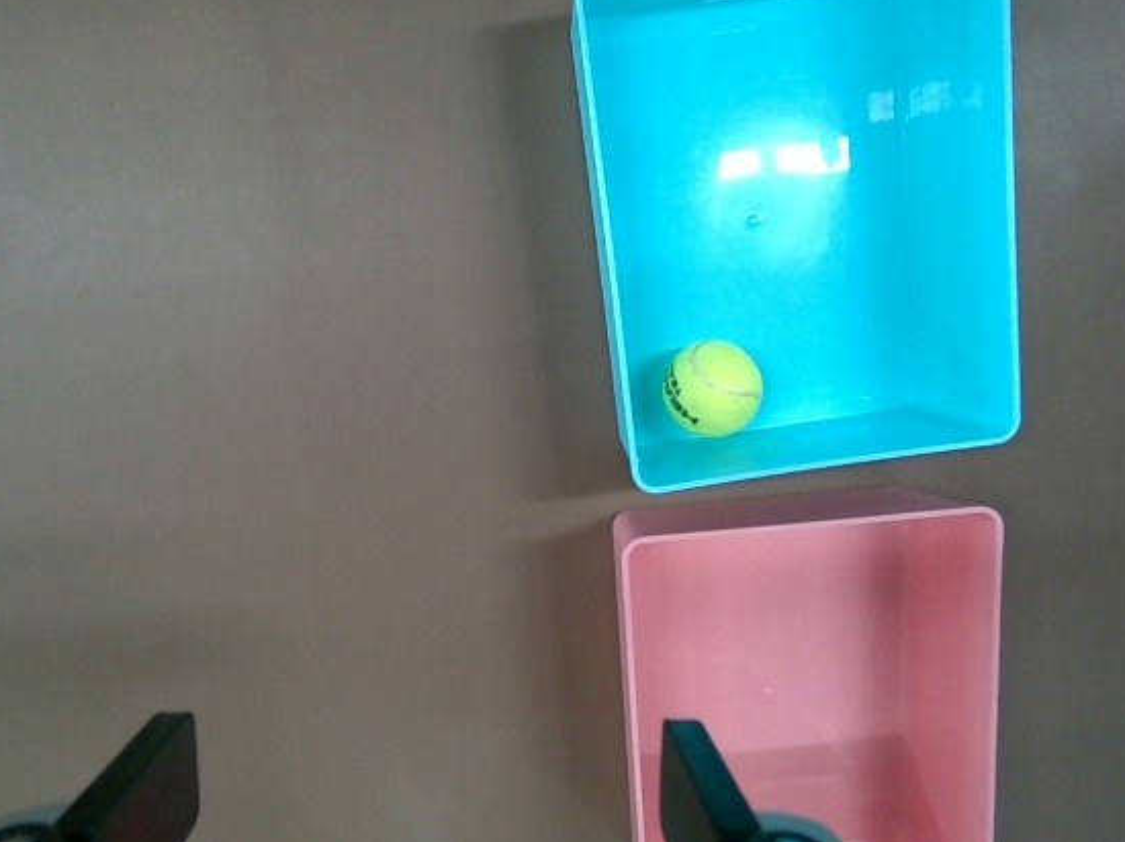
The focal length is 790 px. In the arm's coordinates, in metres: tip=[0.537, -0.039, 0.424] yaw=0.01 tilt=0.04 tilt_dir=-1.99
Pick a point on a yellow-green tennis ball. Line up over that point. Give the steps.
Yellow-green tennis ball: at (712, 383)
Where the gripper would land: (475, 444)
Gap right in the picture ≈ 0.157 m
Gap up in the picture ≈ 0.047 m
Picture right, in the arm's axes = (cos(yaw), sin(yaw)) = (cos(0.01), sin(0.01)) = (1.000, 0.010)
Picture up, in the arm's axes = (-sin(yaw), cos(yaw)) = (-0.010, 1.000)
Move = gap right × picture right + gap up × picture up = 0.157 × (1.000, 0.010) + 0.047 × (-0.010, 1.000) = (0.157, 0.049) m
Goal = tip + move = (0.537, -0.039) + (0.157, 0.049) = (0.694, 0.010) m
Length of the move = √(0.157² + 0.049²) = 0.164 m
Lined up before the move (within 0.02 m)? 0.164 ≥ 0.02, so no
